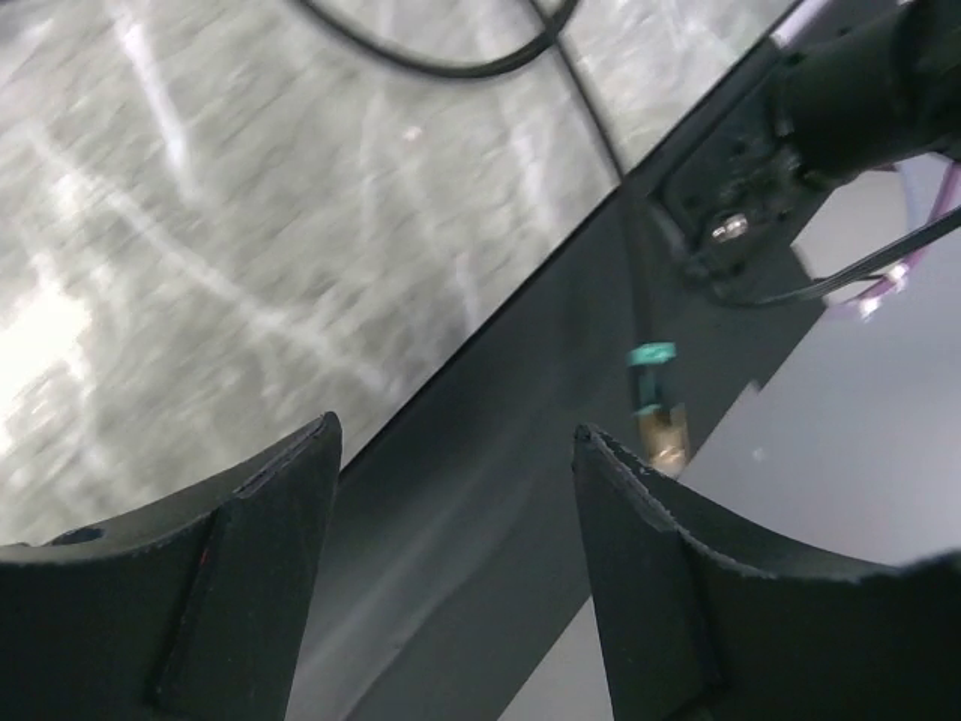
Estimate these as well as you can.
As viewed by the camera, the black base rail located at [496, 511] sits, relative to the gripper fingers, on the right.
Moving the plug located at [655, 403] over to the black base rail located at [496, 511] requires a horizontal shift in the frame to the left.
